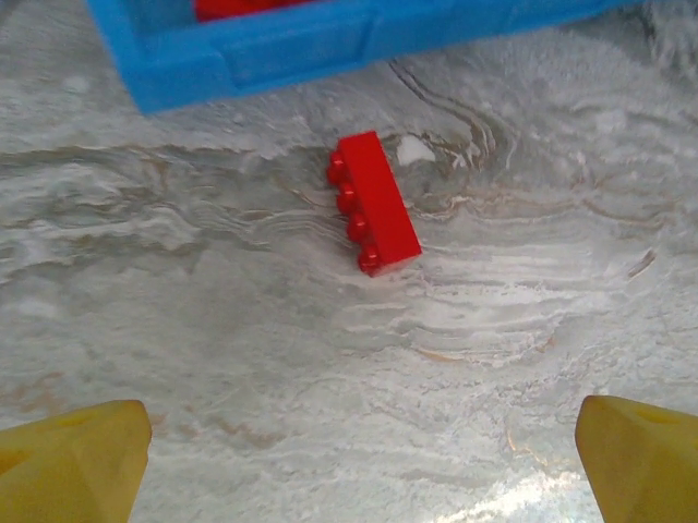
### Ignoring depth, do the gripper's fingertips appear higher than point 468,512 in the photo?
Yes

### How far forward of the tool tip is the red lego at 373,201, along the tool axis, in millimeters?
120

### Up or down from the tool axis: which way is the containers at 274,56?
up

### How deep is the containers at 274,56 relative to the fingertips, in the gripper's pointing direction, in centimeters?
13.9

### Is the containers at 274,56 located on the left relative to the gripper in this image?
Yes

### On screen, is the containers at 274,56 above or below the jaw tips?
Above

